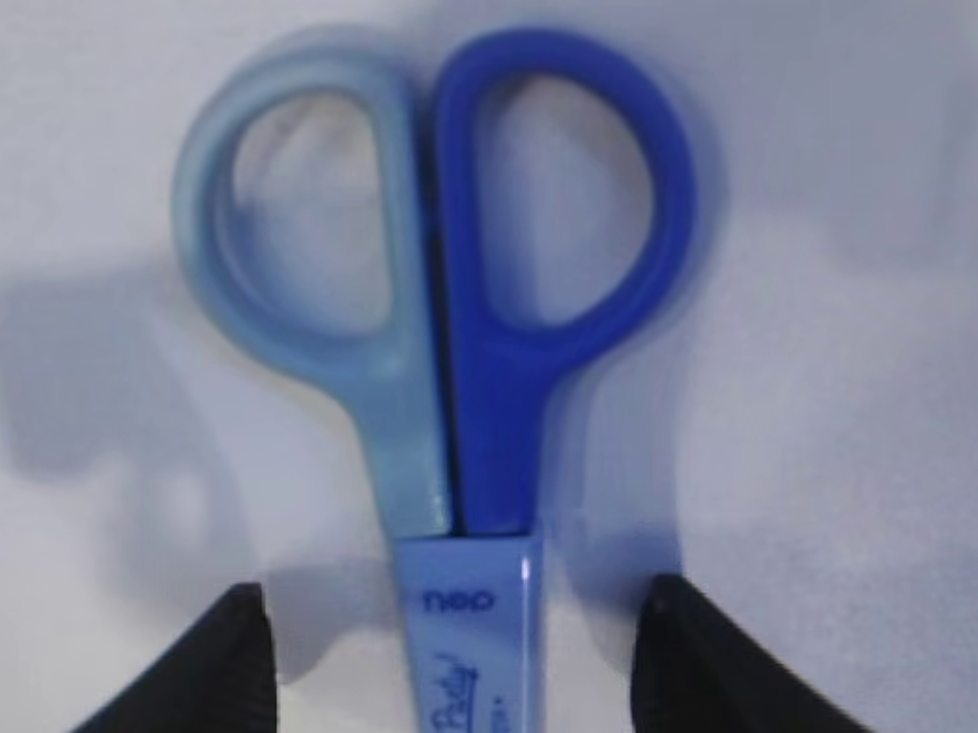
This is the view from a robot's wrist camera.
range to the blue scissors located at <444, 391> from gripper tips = 3cm.
